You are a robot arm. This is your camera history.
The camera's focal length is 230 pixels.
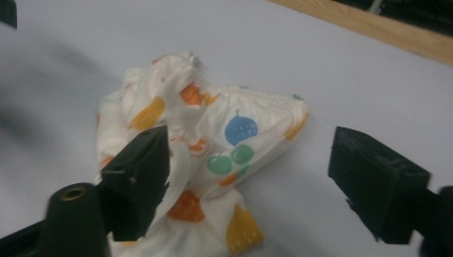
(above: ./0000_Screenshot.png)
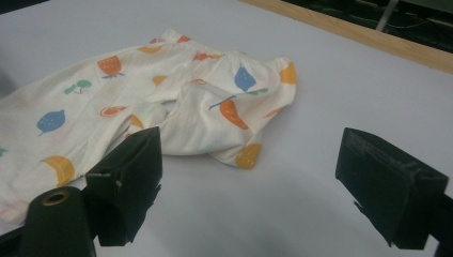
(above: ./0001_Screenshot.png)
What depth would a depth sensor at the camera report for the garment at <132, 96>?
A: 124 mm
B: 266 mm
B
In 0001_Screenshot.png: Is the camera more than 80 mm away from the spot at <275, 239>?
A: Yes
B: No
A
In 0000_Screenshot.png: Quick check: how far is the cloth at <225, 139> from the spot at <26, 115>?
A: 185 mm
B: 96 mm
A
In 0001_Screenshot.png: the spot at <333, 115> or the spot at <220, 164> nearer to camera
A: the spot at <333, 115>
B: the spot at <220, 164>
B
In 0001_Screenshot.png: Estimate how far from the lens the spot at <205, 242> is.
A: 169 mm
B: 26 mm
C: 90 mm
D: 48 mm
A
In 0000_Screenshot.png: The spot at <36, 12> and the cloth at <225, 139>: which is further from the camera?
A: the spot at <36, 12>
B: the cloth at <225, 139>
A
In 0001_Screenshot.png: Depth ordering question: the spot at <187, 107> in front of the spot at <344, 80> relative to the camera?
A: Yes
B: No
A
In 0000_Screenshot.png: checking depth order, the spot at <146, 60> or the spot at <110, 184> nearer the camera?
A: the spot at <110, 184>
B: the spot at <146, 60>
A
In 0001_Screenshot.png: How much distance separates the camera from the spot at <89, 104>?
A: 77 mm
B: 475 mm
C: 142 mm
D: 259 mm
D
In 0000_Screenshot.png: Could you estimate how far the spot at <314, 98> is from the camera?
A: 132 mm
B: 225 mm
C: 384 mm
B
